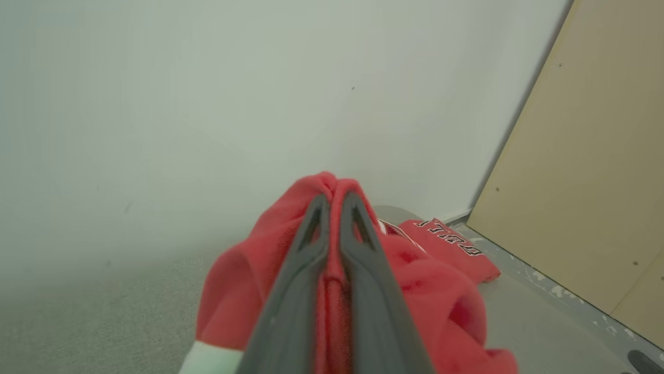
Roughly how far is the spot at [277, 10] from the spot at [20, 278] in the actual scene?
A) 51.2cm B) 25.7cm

A)

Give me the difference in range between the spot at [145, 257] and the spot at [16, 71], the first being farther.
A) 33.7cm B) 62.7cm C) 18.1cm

C)

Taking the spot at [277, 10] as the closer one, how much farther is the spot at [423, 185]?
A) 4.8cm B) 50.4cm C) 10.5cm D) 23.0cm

B)

